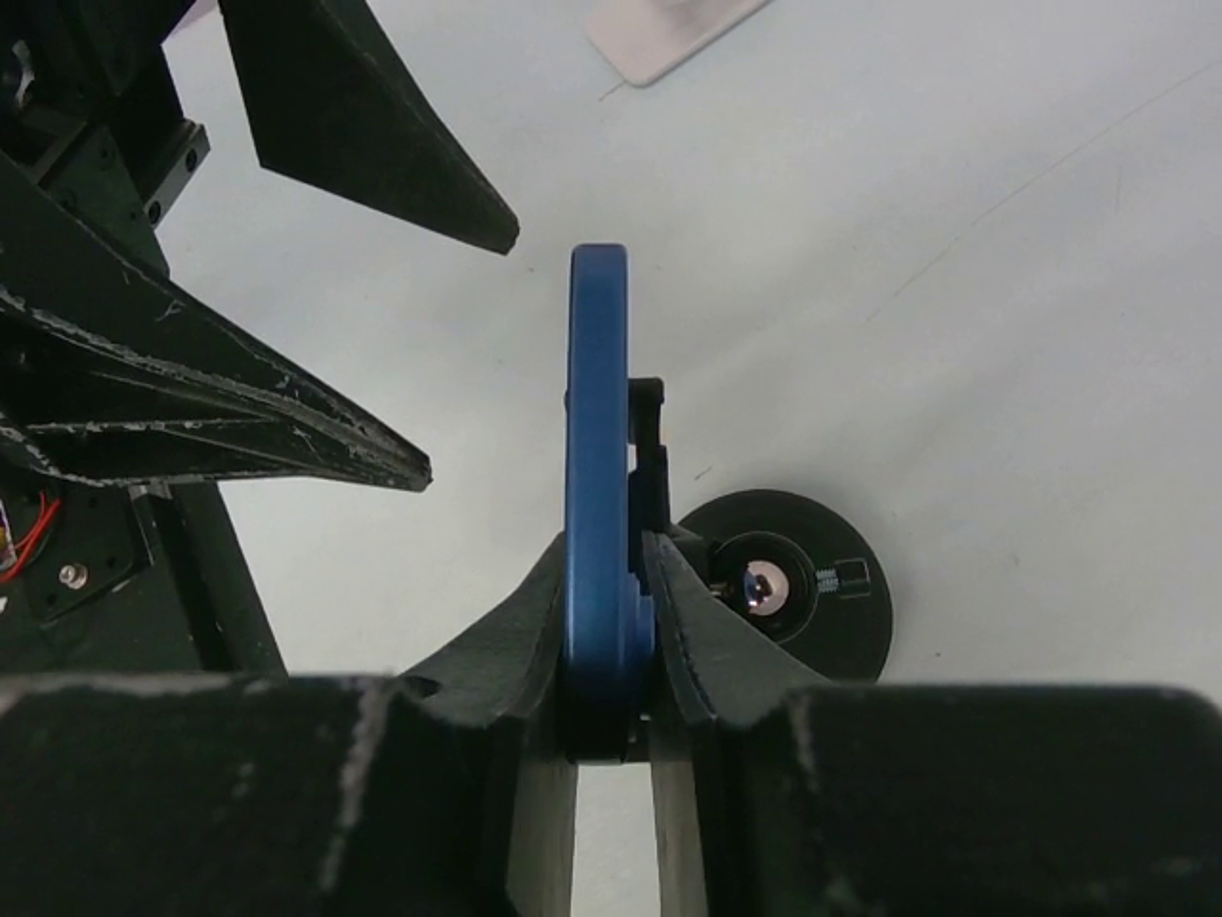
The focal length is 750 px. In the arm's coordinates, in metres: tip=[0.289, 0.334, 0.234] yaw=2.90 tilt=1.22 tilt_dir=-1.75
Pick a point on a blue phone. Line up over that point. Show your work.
Blue phone: pixel (602, 497)
Where the gripper would land: (613, 548)
Gap right in the picture ≈ 0.008 m
Gap up in the picture ≈ -0.004 m
Picture right, in the arm's axes = (cos(yaw), sin(yaw)) = (cos(2.90), sin(2.90)) = (-0.971, 0.239)
Picture up, in the arm's axes = (-sin(yaw), cos(yaw)) = (-0.239, -0.971)
Move = gap right × picture right + gap up × picture up = 0.008 × (-0.971, 0.239) + (-0.004) × (-0.239, -0.971) = (-0.007, 0.006) m
Target = tip + move = (0.289, 0.334) + (-0.007, 0.006) = (0.282, 0.340) m
Distance to move = √((-0.007)² + 0.006²) = 0.009 m
Lined up to begin with (within 0.02 m)? 0.009 < 0.02, so yes
